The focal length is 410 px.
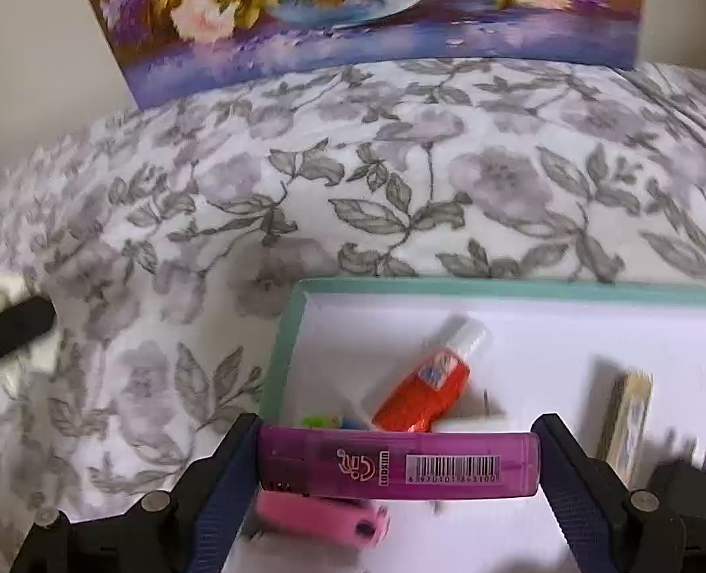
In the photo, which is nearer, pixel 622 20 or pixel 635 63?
pixel 622 20

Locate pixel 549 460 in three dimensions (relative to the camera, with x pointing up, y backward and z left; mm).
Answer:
(-45, -90, -50)

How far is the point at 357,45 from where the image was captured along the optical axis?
35.6cm

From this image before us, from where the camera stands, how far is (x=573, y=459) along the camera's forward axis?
79 mm

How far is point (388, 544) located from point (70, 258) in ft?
1.284

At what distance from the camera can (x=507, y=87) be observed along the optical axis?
1.011 feet

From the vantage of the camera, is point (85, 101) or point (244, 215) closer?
point (244, 215)

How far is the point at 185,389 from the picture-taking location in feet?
0.797

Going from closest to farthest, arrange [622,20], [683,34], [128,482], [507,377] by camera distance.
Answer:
[507,377] → [128,482] → [622,20] → [683,34]

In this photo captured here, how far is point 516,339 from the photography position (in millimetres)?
204

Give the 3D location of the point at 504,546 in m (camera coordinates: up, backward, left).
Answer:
(-0.123, -0.155, -0.069)

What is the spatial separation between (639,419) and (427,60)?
0.356m

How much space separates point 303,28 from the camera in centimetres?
35.1

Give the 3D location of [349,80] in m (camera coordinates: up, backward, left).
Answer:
(0.200, -0.360, 0.008)

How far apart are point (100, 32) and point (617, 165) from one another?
634mm

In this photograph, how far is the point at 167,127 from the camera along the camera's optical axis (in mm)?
411

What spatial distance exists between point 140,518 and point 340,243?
21.2 cm

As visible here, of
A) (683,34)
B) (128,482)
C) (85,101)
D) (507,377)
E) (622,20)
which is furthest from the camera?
(85,101)

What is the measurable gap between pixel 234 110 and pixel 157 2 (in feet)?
0.569

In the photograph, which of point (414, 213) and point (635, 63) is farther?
point (635, 63)

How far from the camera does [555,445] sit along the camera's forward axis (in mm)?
87

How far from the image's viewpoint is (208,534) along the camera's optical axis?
0.070 meters

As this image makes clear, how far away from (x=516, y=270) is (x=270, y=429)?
0.175 m
